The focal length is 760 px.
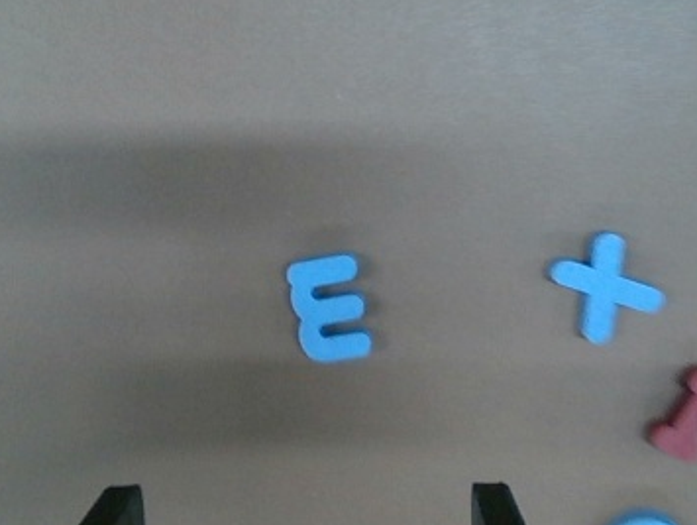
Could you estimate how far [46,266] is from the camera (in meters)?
0.271

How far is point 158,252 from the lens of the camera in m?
0.268

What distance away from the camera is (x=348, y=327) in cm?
27.0

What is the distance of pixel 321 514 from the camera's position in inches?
11.28

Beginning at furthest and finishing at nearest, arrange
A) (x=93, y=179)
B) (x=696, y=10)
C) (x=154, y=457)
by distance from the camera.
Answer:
(x=154, y=457) > (x=93, y=179) > (x=696, y=10)

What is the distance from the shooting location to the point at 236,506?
0.288m

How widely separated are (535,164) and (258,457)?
0.145 m

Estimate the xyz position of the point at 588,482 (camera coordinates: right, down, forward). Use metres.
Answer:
(0.087, 0.080, 0.277)

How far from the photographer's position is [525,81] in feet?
0.812

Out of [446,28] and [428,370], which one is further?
[428,370]

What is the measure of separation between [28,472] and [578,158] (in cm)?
23.1

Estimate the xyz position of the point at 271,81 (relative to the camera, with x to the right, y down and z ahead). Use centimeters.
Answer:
(-2.5, -6.0, 25.2)

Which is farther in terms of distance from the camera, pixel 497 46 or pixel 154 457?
pixel 154 457

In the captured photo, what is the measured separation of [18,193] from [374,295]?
5.10 inches

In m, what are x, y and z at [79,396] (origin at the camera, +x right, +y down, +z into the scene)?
(-0.099, 0.049, 0.282)

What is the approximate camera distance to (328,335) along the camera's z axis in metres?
0.270

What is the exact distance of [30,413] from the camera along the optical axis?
285 millimetres

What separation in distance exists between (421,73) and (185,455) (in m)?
0.162

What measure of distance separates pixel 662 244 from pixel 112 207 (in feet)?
0.622

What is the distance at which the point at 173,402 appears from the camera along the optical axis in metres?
0.280

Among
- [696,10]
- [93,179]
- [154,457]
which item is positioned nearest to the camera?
[696,10]

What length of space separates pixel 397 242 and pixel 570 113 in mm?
72

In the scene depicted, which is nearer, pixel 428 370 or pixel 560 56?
pixel 560 56
